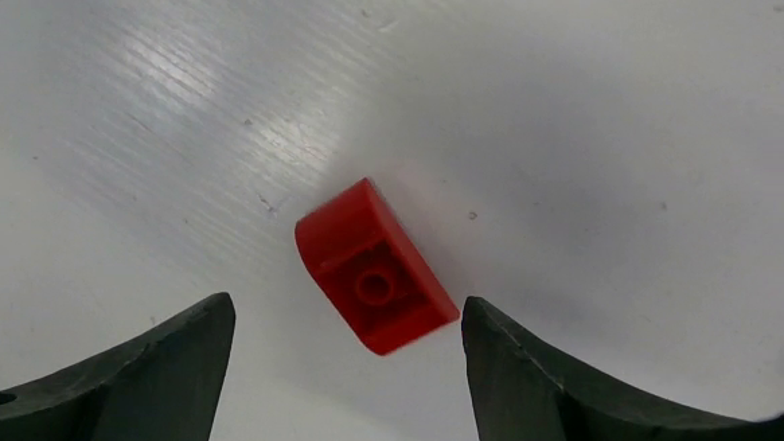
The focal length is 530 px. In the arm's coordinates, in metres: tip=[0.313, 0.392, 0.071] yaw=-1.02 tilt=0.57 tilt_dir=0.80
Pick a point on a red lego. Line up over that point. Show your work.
Red lego: pixel (377, 268)
Going straight down, the gripper lands at: (360, 275)
Gap right in the picture ≈ 0.007 m
Gap up in the picture ≈ 0.003 m
Picture right, in the arm's axes = (cos(yaw), sin(yaw)) = (cos(-1.02), sin(-1.02)) = (0.523, -0.852)
Picture up, in the arm's axes = (-sin(yaw), cos(yaw)) = (0.852, 0.523)
Move = gap right × picture right + gap up × picture up = 0.007 × (0.523, -0.852) + 0.003 × (0.852, 0.523) = (0.006, -0.004) m
New position = tip + move = (0.313, 0.392) + (0.006, -0.004) = (0.319, 0.388) m
Length of the move = √(0.006² + (-0.004)²) = 0.007 m
Lined up already (within 0.02 m)? 0.007 < 0.02, so yes
